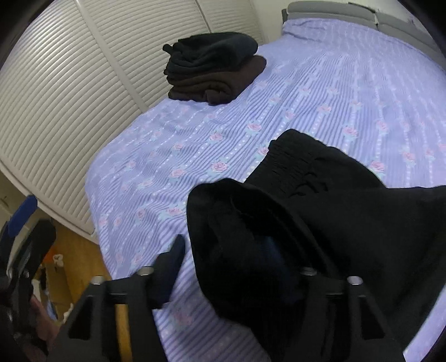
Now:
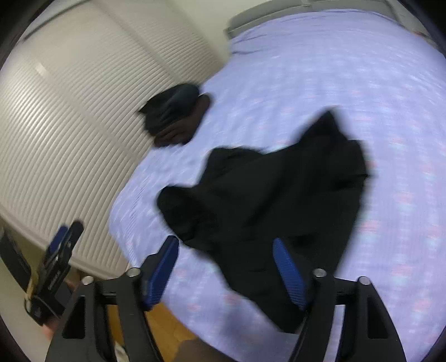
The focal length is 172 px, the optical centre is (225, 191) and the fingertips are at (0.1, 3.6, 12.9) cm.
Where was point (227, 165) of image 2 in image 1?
[317, 174]
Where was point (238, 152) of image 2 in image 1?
[336, 157]
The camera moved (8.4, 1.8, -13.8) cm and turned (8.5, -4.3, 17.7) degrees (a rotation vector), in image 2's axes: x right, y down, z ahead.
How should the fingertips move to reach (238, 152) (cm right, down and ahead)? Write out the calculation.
Same point in image 1: (336, 157)
Lens distortion: too large to triangulate
Estimated depth ~ 26.8 cm
Right of the camera = (x - centre x) * depth / focal length = (238 - 225) * 26.8 / 172 = 2.0 cm
Down from the camera = (y - centre y) * depth / focal length = (152 - 191) * 26.8 / 172 = -6.1 cm
Offset = (right, down, depth) - fingertips = (2.0, -6.1, 26.8) - (0.1, 3.6, 12.9) = (1.9, -9.7, 13.9) cm
Between the fingers? no
